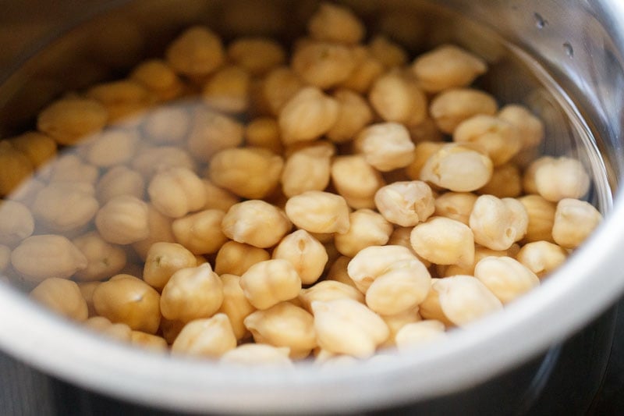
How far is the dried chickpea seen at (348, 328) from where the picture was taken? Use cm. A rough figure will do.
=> That's 16 cm.
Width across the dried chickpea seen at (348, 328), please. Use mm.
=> Approximately 8 mm.
